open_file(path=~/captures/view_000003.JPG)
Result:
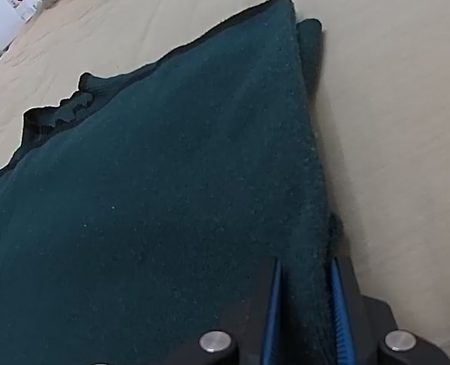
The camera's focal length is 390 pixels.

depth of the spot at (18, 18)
175.1 cm
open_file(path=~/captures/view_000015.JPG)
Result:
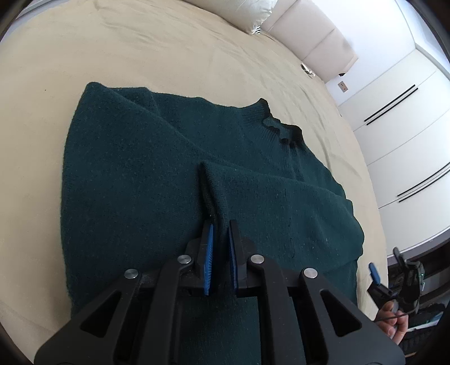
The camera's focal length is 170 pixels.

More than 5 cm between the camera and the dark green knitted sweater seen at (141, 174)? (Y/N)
Y
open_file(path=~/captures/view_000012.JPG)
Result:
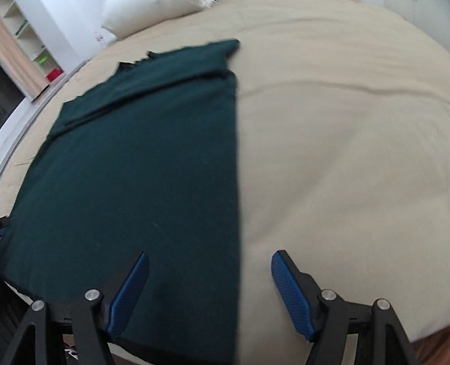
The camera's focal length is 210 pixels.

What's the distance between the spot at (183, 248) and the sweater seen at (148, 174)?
9.6 cm
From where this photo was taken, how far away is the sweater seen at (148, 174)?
21.1 cm
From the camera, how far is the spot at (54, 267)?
17.0 cm
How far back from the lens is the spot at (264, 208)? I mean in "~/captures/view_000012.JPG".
16.2 cm
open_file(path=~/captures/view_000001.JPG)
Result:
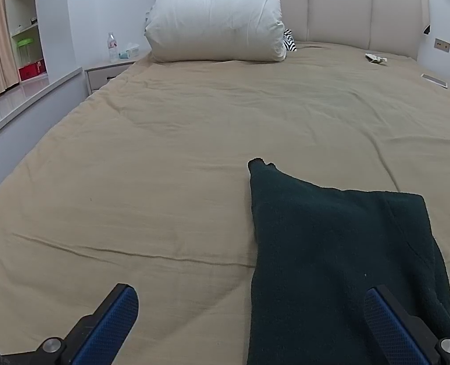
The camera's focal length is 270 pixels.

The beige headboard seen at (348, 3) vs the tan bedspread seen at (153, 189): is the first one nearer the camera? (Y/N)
N
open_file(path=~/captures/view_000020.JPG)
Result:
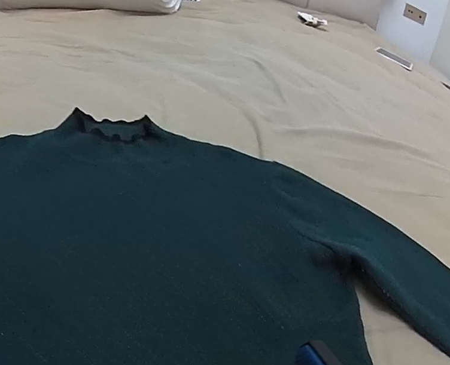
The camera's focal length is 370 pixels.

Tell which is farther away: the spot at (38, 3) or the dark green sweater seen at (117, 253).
the spot at (38, 3)
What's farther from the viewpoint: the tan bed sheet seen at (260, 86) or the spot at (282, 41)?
the spot at (282, 41)
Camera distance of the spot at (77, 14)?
102.0 cm
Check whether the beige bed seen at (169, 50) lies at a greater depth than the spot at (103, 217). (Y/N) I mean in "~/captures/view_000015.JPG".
Y
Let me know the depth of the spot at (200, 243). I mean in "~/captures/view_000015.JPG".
8.8 cm
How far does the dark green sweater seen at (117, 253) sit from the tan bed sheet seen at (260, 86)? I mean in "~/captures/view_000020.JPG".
53.2 cm
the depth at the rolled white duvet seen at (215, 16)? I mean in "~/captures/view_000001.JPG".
107.0 cm
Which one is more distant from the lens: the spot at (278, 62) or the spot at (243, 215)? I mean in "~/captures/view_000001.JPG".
the spot at (278, 62)
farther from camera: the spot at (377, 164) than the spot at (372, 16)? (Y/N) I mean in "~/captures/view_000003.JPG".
N
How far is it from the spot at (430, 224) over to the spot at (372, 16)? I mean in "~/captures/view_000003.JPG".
16.4 cm
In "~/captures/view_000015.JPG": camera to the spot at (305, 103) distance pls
55.3 cm
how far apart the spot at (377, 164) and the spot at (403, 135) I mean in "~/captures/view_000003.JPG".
2.0 cm
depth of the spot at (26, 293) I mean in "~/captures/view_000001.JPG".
27.4 cm
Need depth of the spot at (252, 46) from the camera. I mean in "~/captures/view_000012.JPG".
35.4 cm
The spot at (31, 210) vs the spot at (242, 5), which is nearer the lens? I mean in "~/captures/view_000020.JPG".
the spot at (31, 210)
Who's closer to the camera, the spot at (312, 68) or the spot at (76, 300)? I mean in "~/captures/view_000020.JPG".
the spot at (76, 300)
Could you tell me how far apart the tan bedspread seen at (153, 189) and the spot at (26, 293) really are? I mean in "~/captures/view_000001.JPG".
26.1 cm
